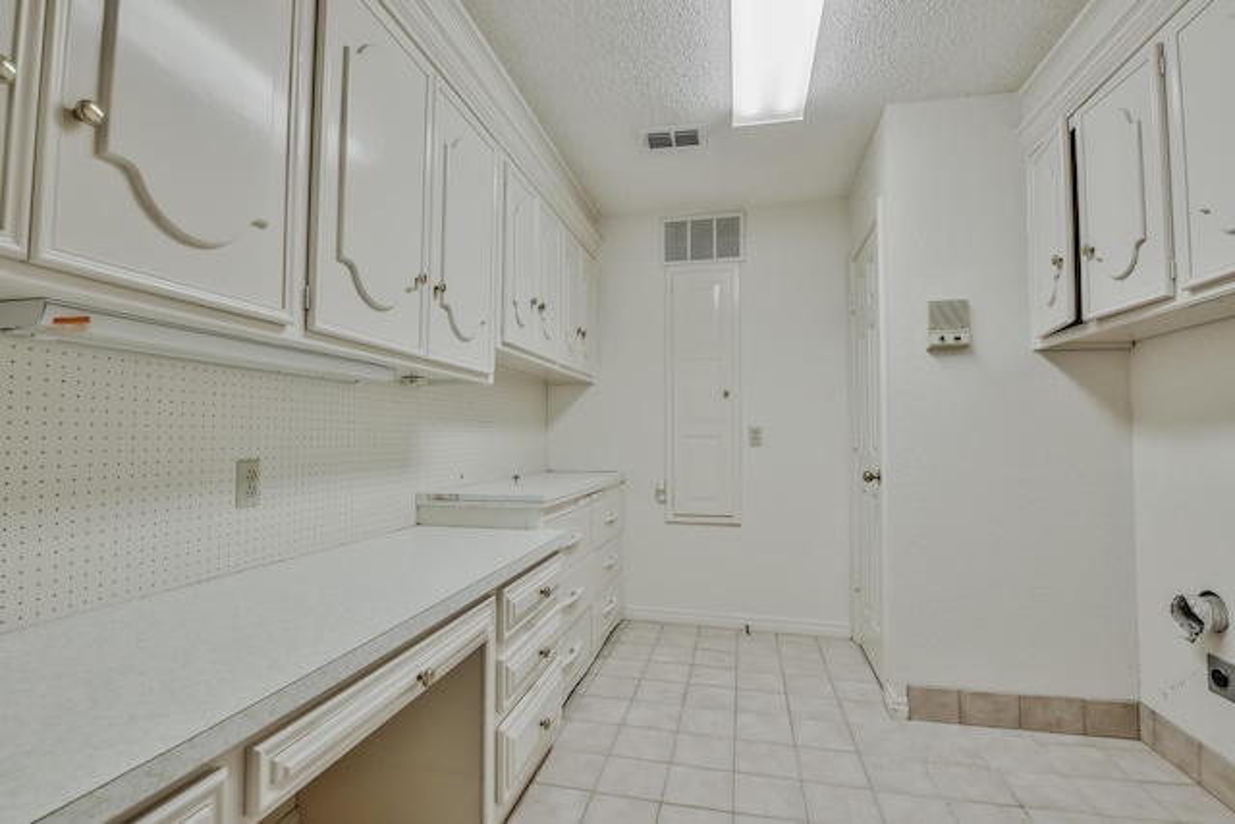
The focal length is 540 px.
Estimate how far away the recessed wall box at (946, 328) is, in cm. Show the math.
Endpoints: (948, 299), (948, 350)
Actual span: about 20.5 cm
Span in pixels = 350 - 299 = 51 px
Distance = focal length * actual span / span in pixels = 540 * 20.5 / 51 = 217.1 cm
